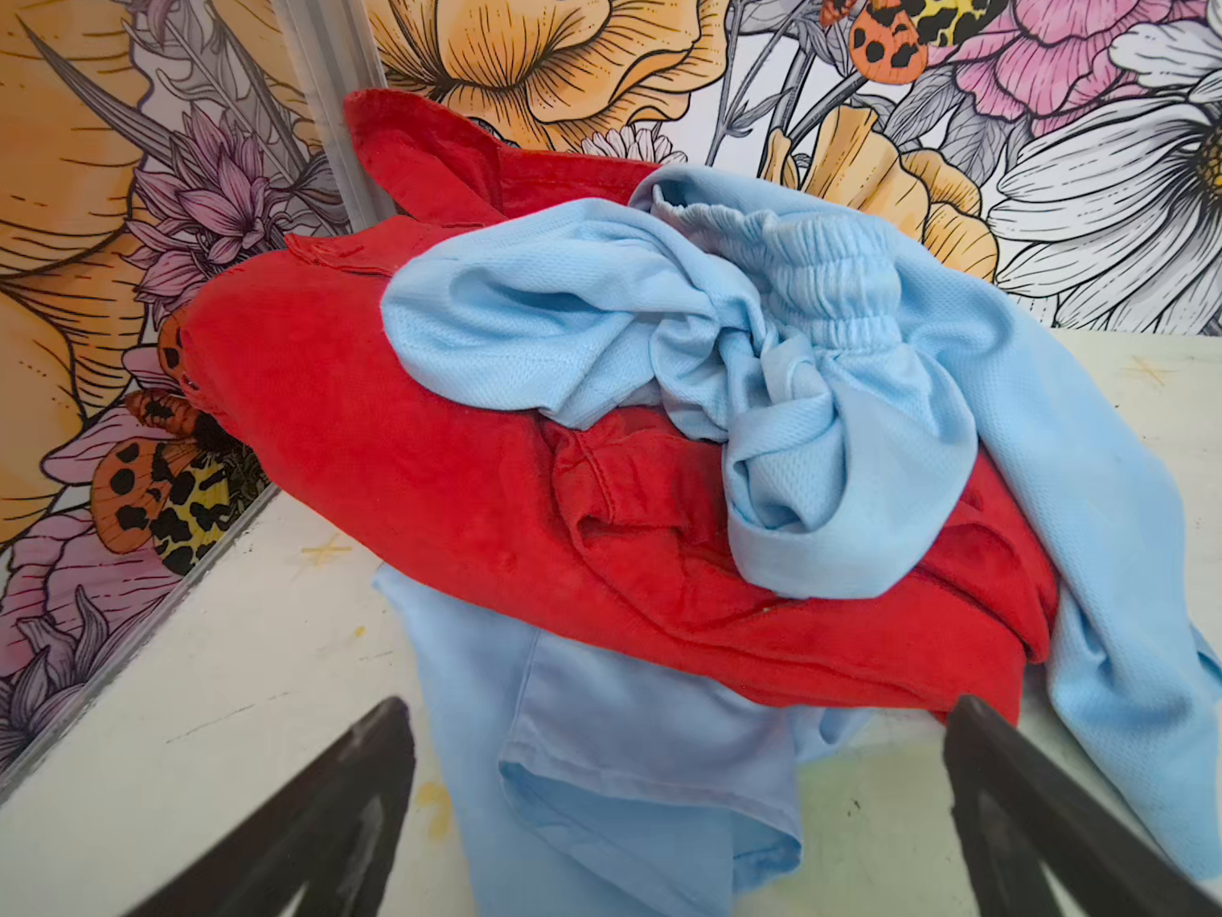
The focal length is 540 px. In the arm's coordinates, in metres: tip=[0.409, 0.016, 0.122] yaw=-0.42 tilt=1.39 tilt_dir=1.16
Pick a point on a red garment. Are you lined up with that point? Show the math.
Red garment: at (559, 526)
Going straight down, the gripper lands at: (681, 894)
Error right in the image ≈ -0.036 m
Error up in the image ≈ 0.069 m
Image right, in the arm's axes = (cos(yaw), sin(yaw)) = (cos(-0.42), sin(-0.42)) = (0.913, -0.408)
Image up, in the arm's axes = (-sin(yaw), cos(yaw)) = (0.408, 0.913)
Move = error right × image right + error up × image up = -0.036 × (0.913, -0.408) + 0.069 × (0.408, 0.913) = (-0.005, 0.078) m
Target = tip + move = (0.409, 0.016) + (-0.005, 0.078) = (0.404, 0.094) m
Length of the move = √((-0.005)² + 0.078²) = 0.078 m
Lined up (within 0.02 m)? 0.078 ≥ 0.02, so no
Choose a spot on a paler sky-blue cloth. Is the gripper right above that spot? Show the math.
Paler sky-blue cloth: at (730, 302)
Going straight down, the gripper lands at: (681, 894)
Error right in the image ≈ 0.018 m
Error up in the image ≈ 0.129 m
Image right, in the arm's axes = (cos(yaw), sin(yaw)) = (cos(-0.42), sin(-0.42)) = (0.913, -0.408)
Image up, in the arm's axes = (-sin(yaw), cos(yaw)) = (0.408, 0.913)
Move = error right × image right + error up × image up = 0.018 × (0.913, -0.408) + 0.129 × (0.408, 0.913) = (0.069, 0.110) m
Target = tip + move = (0.409, 0.016) + (0.069, 0.110) = (0.478, 0.126) m
Length of the move = √(0.069² + 0.110²) = 0.130 m
Lined up (within 0.02 m)? 0.130 ≥ 0.02, so no
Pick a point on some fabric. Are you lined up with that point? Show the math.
Fabric: at (617, 774)
Going straight down, the gripper lands at: (681, 894)
Error right in the image ≈ -0.018 m
Error up in the image ≈ 0.024 m
Image right, in the arm's axes = (cos(yaw), sin(yaw)) = (cos(-0.42), sin(-0.42)) = (0.913, -0.408)
Image up, in the arm's axes = (-sin(yaw), cos(yaw)) = (0.408, 0.913)
Move = error right × image right + error up × image up = -0.018 × (0.913, -0.408) + 0.024 × (0.408, 0.913) = (-0.007, 0.029) m
Target = tip + move = (0.409, 0.016) + (-0.007, 0.029) = (0.402, 0.045) m
Length of the move = √((-0.007)² + 0.029²) = 0.030 m
Lined up (within 0.02 m)? 0.030 ≥ 0.02, so no
